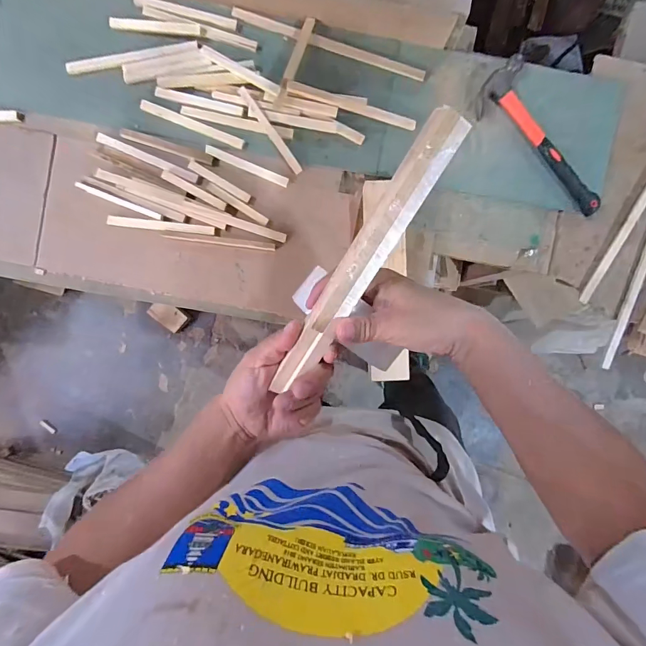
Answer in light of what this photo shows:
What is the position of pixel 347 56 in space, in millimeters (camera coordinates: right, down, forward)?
(39, -421, 604)

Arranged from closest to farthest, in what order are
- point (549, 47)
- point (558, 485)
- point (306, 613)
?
point (306, 613)
point (558, 485)
point (549, 47)

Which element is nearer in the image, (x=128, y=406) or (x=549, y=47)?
(x=549, y=47)

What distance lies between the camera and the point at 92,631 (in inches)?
7.95

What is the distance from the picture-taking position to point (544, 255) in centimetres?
63.8

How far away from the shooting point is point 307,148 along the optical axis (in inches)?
23.96

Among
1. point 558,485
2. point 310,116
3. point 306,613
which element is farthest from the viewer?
point 310,116

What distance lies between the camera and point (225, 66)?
59.2cm

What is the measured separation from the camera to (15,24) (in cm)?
58.2

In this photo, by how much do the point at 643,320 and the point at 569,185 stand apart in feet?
0.866

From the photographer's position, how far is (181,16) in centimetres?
59.2

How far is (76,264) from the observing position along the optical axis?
2.026 ft

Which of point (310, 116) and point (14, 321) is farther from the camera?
point (14, 321)

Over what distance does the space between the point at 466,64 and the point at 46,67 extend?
656mm

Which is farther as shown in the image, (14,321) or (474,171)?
(14,321)

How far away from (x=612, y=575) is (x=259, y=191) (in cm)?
59.7

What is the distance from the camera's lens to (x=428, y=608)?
204 millimetres

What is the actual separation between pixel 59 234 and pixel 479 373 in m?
0.648

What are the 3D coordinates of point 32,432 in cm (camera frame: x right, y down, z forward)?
(-107.2, 40.3, 142.9)

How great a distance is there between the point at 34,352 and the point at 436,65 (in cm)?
160.9

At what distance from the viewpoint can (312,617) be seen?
0.656ft

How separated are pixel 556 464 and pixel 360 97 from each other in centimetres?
56.5

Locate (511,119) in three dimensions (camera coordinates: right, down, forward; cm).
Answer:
(30.3, -32.6, 60.8)
